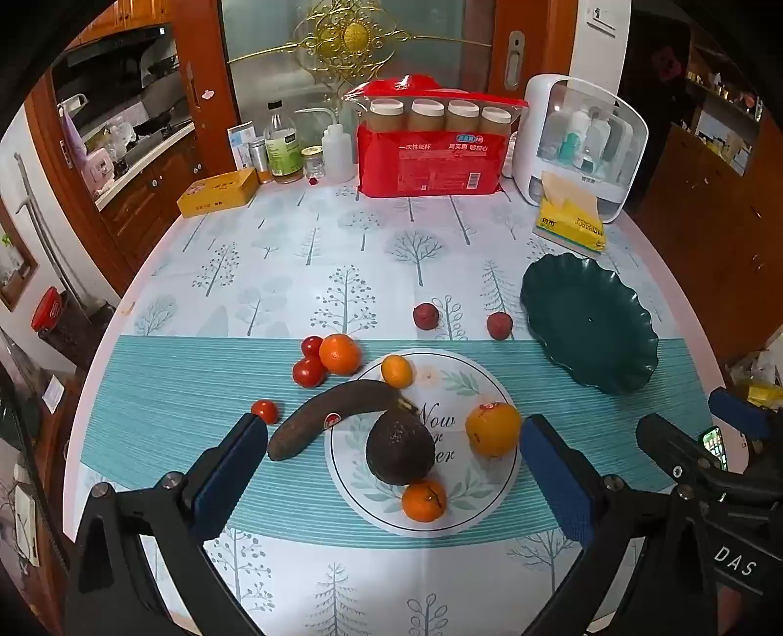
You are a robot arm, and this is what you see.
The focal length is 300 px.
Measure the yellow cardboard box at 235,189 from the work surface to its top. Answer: I'd say 48 mm.
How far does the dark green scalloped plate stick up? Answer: It's 23 mm tall.
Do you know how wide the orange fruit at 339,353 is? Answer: Looks like 46 mm.
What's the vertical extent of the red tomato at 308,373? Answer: Its top is 26 mm up.
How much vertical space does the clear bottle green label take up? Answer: It stands 106 mm high.
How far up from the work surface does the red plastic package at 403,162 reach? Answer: I'd say 217 mm.
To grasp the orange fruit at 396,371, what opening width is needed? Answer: I'd say 31 mm.
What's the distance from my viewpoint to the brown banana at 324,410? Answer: Roughly 272 mm.
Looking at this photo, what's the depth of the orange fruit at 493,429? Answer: 245 mm.
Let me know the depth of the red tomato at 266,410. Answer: I'd estimate 279 mm.
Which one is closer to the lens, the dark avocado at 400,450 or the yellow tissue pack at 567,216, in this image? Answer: The dark avocado is the nearer one.
